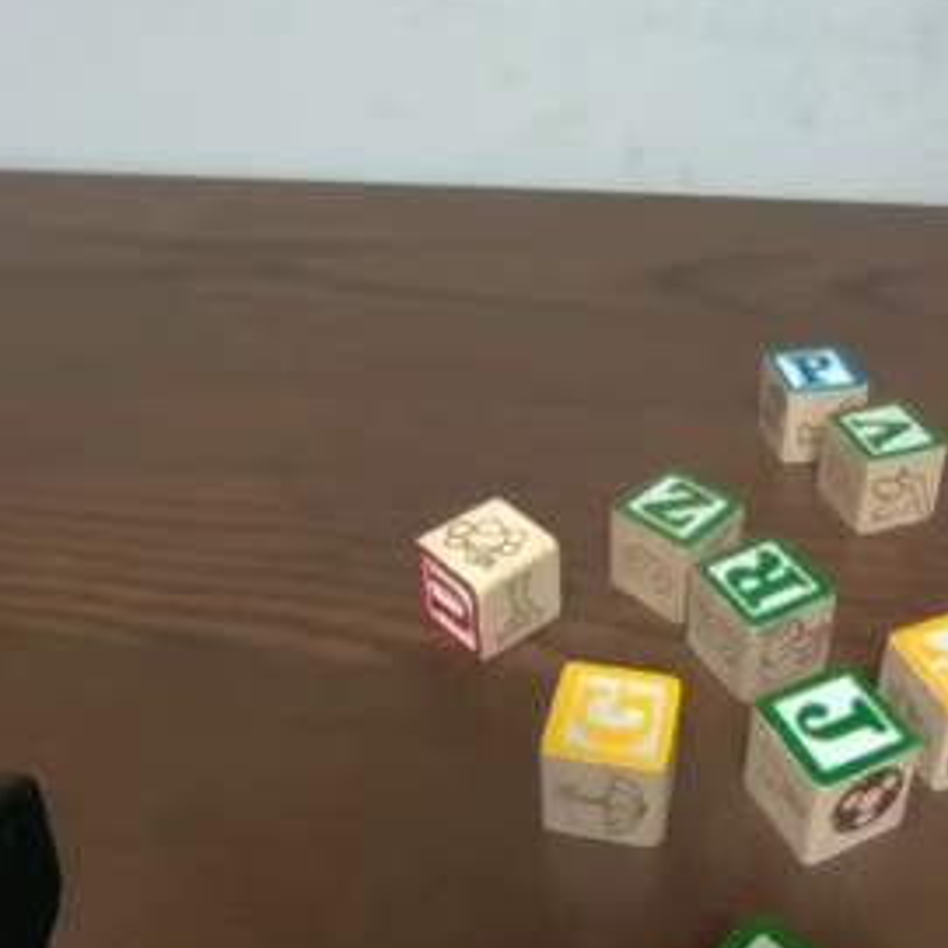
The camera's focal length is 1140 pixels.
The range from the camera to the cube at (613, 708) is 0.276 meters.
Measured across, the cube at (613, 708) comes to 0.031 meters.
